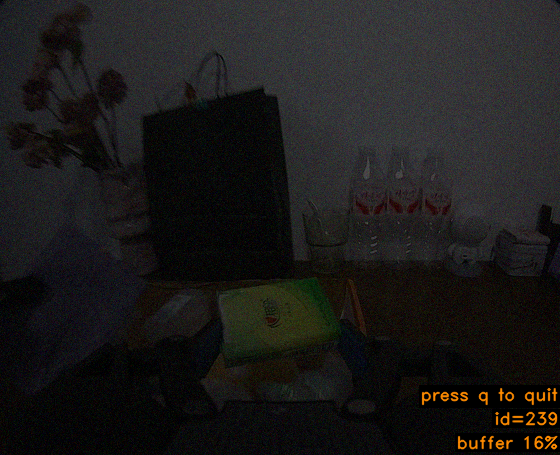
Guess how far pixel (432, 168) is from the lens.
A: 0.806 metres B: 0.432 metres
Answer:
B: 0.432 metres
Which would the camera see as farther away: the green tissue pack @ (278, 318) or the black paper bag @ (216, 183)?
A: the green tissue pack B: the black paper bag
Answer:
B: the black paper bag
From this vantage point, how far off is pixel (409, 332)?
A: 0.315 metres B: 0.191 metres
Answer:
A: 0.315 metres
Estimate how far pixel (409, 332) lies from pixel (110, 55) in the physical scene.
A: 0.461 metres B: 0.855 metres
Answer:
B: 0.855 metres
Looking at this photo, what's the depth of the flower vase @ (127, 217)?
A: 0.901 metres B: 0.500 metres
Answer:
B: 0.500 metres
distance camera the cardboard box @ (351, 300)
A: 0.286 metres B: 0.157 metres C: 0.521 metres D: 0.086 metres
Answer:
A: 0.286 metres
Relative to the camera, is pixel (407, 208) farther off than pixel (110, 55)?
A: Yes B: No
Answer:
B: No
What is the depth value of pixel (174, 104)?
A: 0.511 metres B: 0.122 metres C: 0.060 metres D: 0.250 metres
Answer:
A: 0.511 metres
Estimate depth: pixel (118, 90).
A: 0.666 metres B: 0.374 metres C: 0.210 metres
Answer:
B: 0.374 metres
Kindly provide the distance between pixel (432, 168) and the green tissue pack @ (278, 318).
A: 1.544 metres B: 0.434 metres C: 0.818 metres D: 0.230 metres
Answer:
B: 0.434 metres
